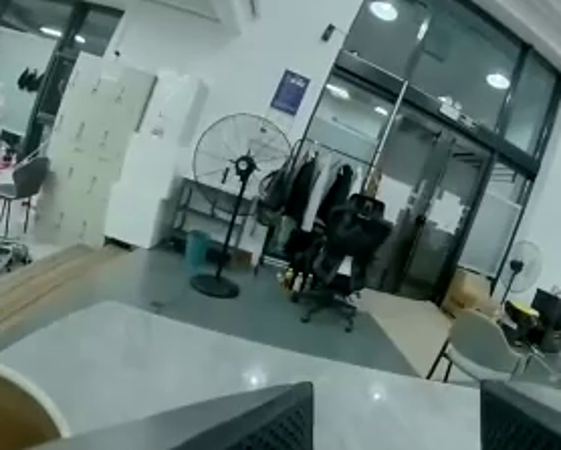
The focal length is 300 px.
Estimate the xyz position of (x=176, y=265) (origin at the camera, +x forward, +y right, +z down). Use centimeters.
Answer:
(295.8, -97.0, 36.1)

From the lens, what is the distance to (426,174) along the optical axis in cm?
373.6

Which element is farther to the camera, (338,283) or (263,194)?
(263,194)

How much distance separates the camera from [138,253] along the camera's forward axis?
116.55 inches

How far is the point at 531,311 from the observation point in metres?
2.956

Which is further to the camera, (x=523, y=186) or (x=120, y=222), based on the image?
(x=523, y=186)

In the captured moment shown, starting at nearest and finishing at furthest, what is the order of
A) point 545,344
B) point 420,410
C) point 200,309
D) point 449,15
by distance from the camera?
1. point 420,410
2. point 200,309
3. point 545,344
4. point 449,15

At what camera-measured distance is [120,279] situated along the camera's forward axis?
235.8cm

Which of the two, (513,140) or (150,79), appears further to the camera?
(513,140)

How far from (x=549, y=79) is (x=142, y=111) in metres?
5.909

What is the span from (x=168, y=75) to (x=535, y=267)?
5.148 m

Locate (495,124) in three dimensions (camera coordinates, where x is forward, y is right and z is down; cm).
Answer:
(367.0, 308.0, -161.4)

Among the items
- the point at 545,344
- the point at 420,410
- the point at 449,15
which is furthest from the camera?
the point at 449,15

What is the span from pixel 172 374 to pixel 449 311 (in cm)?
407.5

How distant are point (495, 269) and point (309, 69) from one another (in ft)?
13.092

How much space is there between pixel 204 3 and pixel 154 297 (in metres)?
3.031

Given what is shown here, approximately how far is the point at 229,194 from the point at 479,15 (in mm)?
4380

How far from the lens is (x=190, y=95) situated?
3.059m

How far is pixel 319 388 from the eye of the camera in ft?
1.772

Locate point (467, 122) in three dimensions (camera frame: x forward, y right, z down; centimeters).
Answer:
(355.9, 246.6, -150.3)

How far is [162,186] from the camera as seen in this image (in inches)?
119.30

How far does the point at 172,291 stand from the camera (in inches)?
95.55

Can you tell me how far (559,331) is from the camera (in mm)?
2918
